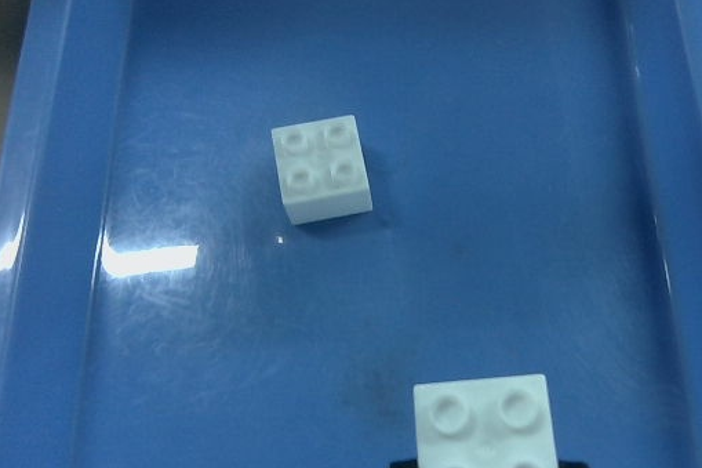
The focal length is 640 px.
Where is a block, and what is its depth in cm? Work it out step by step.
Pixel: (486, 442)
Edge pixels: (418, 456), (553, 444)
Size in the image = √((553 − 418)² + (456 − 444)²) = 136 px
Actual size ≈ 3.1 cm
Depth = focal length × actual size / size in the image = 640 × 3.1 / 136 = 14.6 cm
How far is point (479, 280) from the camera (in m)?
0.241
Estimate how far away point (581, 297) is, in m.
0.241
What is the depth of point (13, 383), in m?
0.200
